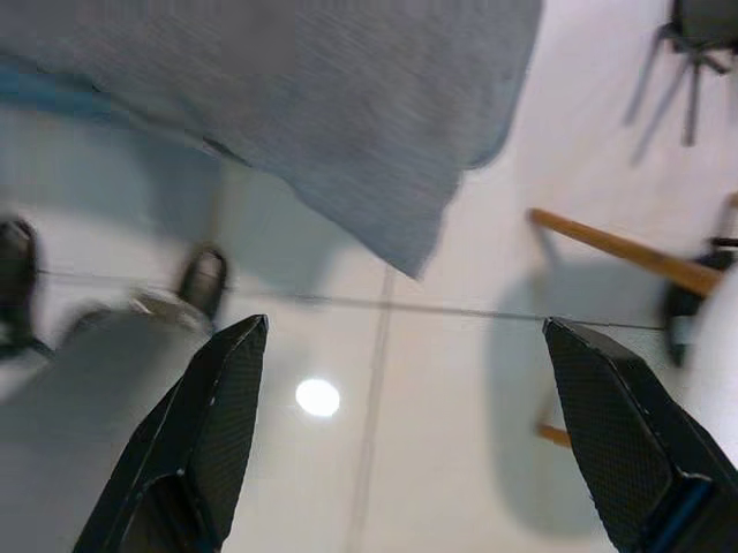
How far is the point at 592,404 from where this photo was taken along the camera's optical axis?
0.298ft

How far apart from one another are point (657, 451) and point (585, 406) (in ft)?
0.078

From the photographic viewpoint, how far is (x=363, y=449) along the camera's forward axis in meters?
0.750

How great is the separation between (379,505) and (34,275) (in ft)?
2.003

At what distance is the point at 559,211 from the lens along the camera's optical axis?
714 millimetres

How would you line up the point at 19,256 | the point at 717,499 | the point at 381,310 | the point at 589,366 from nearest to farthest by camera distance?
1. the point at 717,499
2. the point at 589,366
3. the point at 19,256
4. the point at 381,310

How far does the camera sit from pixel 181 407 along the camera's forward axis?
77 mm

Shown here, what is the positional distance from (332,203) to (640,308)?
0.798 metres

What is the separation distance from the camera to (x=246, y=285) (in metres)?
0.645

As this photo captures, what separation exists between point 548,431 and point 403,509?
278 mm

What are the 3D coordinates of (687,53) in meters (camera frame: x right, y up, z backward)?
(0.464, 0.317, -0.677)

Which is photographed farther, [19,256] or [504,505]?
[504,505]

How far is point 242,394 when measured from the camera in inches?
3.68

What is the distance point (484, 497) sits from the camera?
2.634 ft

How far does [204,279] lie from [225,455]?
0.572 m

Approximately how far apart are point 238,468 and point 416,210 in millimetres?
150

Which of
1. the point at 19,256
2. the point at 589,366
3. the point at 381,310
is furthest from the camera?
the point at 381,310

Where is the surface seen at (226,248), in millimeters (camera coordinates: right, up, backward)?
(-193, 30, -626)

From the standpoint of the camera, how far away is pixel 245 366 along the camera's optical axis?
0.096m

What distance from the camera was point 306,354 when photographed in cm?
69.1

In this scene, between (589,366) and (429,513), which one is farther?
(429,513)

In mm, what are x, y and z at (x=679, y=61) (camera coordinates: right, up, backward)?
(469, 317, -703)
